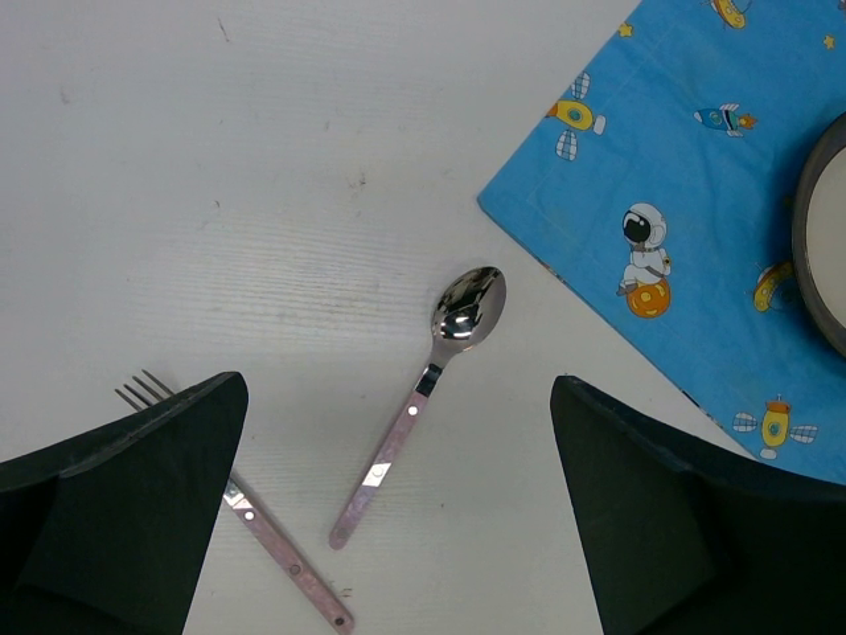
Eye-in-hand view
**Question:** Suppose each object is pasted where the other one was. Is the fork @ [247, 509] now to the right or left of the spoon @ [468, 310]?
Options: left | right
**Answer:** right

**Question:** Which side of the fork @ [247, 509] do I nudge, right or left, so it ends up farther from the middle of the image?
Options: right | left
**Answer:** right

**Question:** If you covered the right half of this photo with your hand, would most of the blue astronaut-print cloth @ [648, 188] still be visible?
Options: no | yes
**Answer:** no

